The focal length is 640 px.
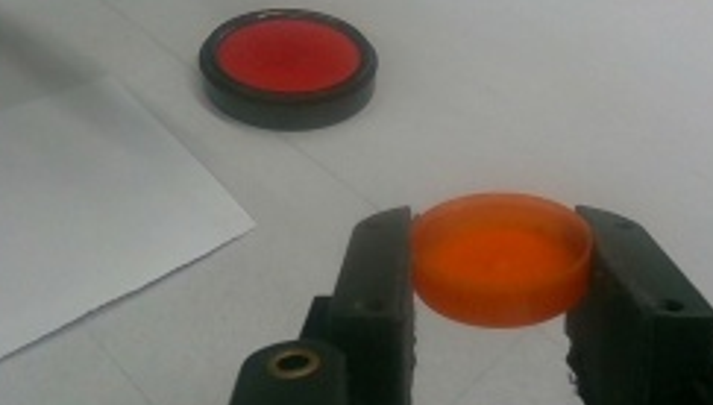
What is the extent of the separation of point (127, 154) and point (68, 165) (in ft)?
0.06

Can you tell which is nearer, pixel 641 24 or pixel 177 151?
pixel 177 151

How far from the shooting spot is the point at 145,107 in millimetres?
250

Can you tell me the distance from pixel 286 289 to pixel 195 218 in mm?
41

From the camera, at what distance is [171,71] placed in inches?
10.54

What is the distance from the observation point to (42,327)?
17.9 cm

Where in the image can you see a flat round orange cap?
(497, 265)

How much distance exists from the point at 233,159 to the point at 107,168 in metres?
0.04

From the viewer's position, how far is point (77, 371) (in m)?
0.17

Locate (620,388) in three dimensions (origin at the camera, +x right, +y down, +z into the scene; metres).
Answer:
(0.033, 0.023, 0.074)

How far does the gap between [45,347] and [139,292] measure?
0.03 m

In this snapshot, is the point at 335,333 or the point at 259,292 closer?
the point at 335,333

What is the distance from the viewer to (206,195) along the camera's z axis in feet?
0.71

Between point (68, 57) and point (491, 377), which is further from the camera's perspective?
point (68, 57)

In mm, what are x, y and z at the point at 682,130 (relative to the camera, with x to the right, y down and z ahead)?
(137, -31, 255)

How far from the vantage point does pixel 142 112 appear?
0.814 ft

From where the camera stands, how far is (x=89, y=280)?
0.19m

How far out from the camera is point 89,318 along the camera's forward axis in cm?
18.1
